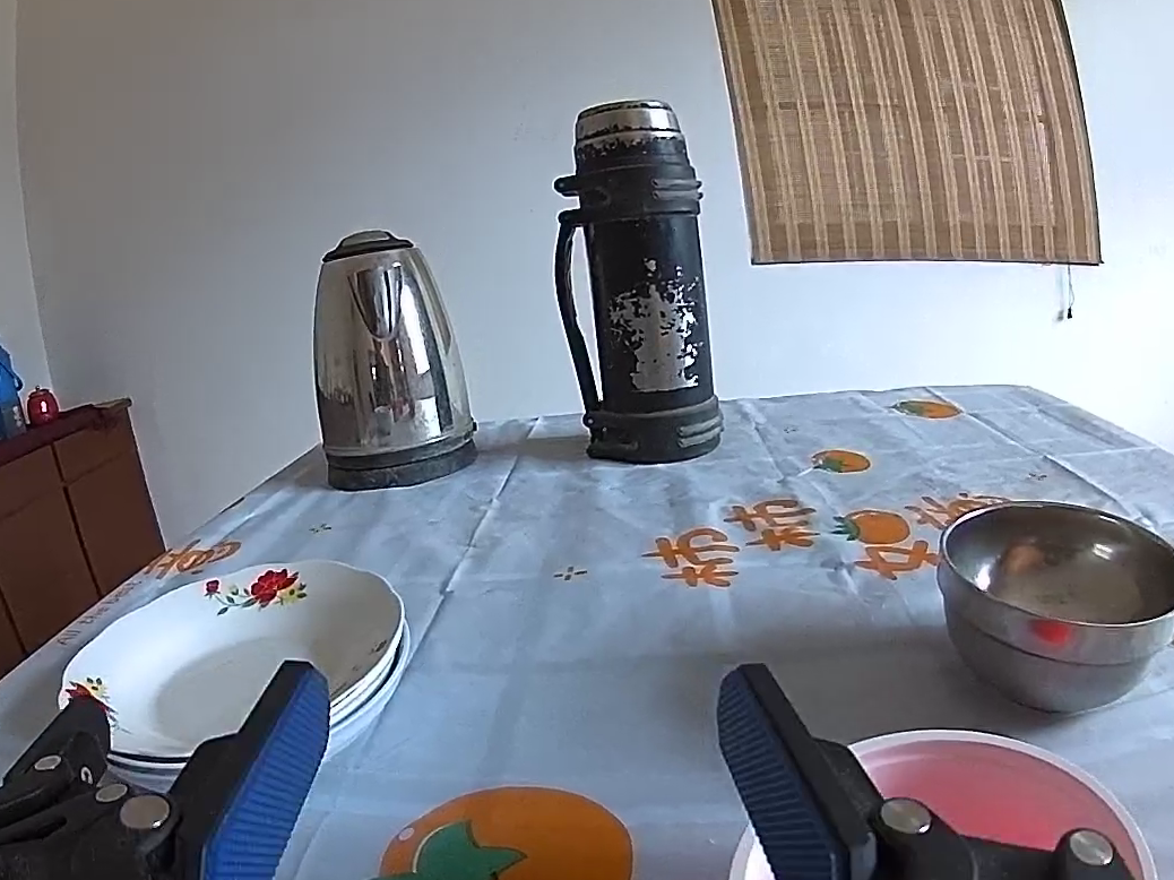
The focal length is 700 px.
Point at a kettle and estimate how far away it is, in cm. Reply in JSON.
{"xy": [396, 423], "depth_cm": 66.8}
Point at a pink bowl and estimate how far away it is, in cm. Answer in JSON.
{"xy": [993, 786], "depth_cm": 15.8}
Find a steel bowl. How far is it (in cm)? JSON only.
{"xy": [1062, 597], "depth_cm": 25.2}
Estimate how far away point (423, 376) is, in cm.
67.0
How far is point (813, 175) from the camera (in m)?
1.669
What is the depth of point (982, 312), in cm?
165.3
